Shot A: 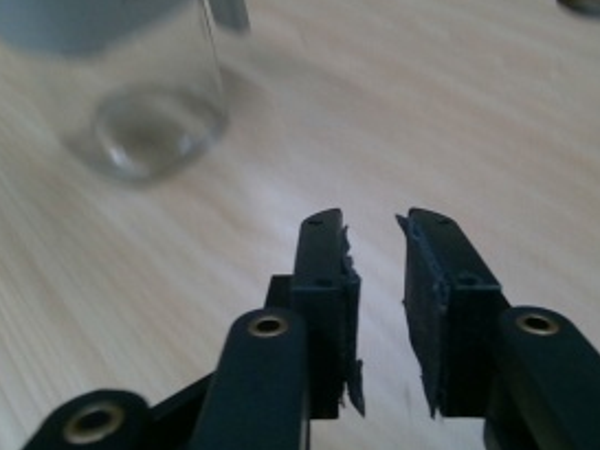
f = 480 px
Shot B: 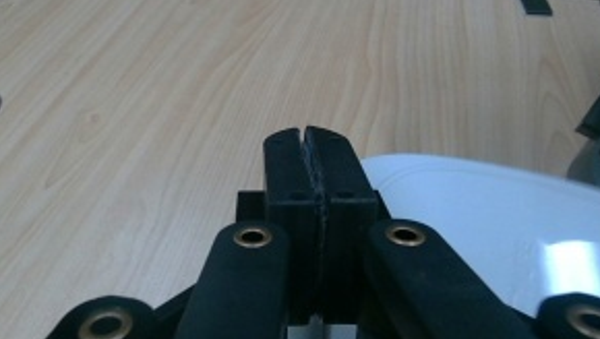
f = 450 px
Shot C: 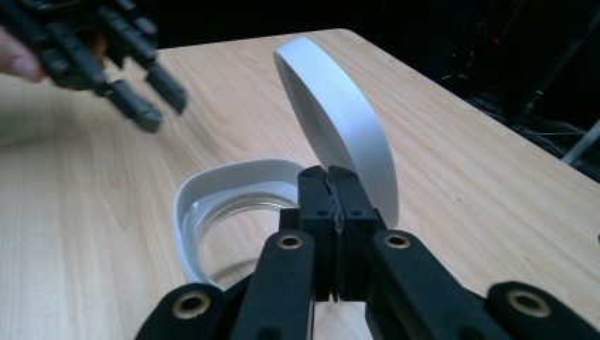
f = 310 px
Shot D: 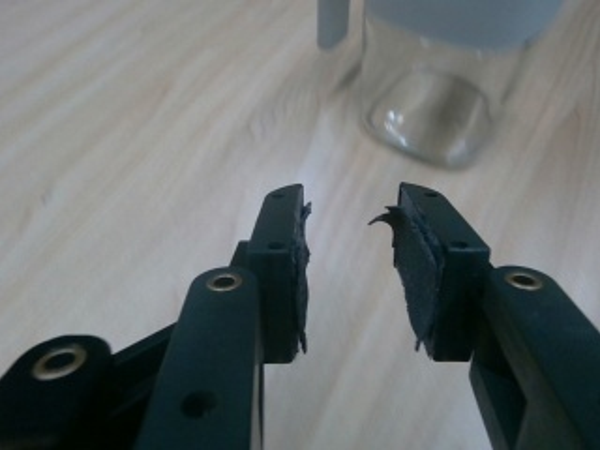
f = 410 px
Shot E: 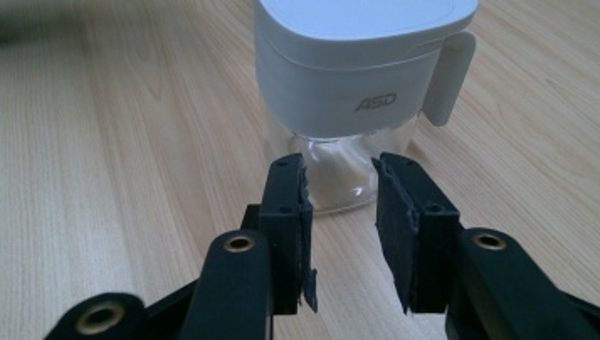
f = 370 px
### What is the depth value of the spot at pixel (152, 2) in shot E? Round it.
14 inches

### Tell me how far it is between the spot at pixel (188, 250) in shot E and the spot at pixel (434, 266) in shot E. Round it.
6 inches

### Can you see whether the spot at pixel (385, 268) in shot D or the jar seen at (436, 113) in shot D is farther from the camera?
the jar seen at (436, 113) in shot D

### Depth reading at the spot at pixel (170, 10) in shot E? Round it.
13 inches

